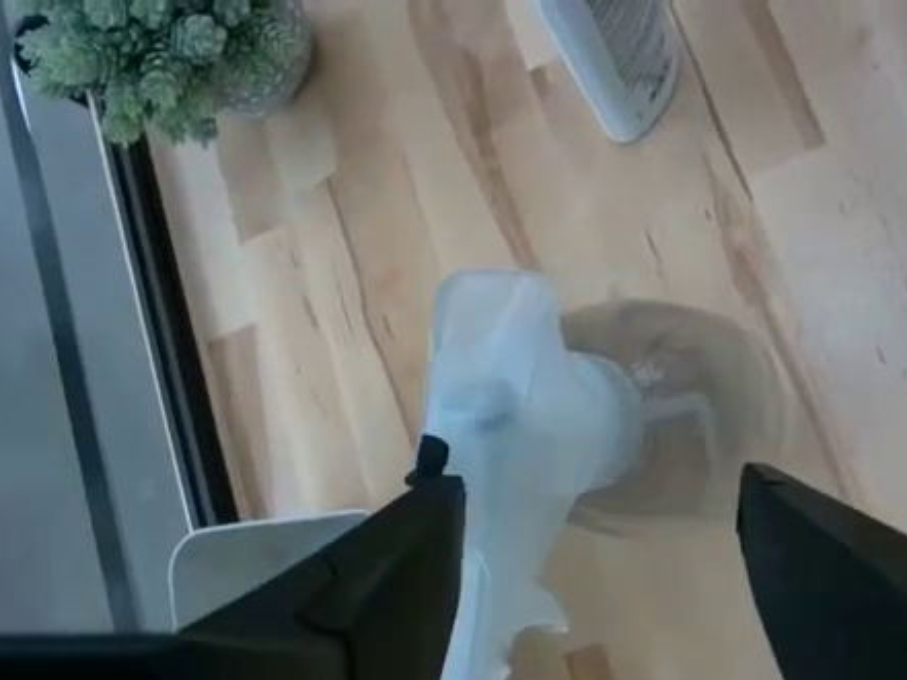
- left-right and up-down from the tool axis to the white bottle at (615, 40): right by 19 millimeters, up by 94 millimeters
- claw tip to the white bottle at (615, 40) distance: 242 millimeters
